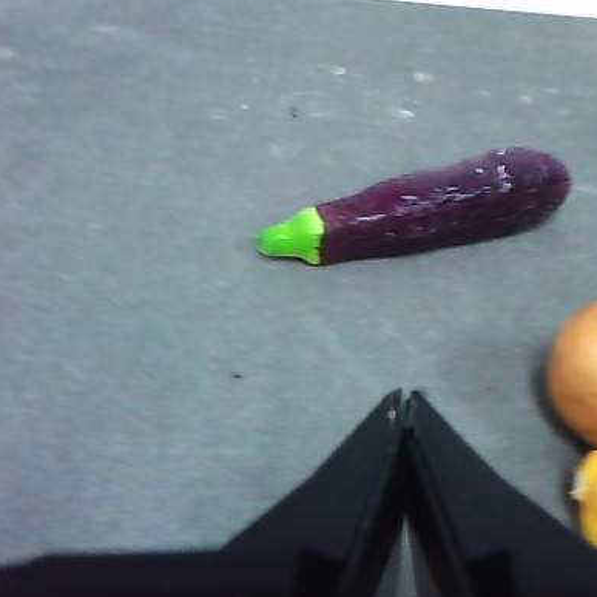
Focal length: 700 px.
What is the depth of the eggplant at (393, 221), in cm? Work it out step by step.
Physical size ≈ 16.4 cm
Edges: (271, 255), (569, 173)
Size in the image = √((569 − 271)² + (255 − 173)²) = 309 px
Depth = focal length × physical size ÷ size in the image = 700 × 16.4 ÷ 309 = 37.2 cm
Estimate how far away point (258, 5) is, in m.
0.646
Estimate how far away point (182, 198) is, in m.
0.373
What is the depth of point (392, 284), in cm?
33.2
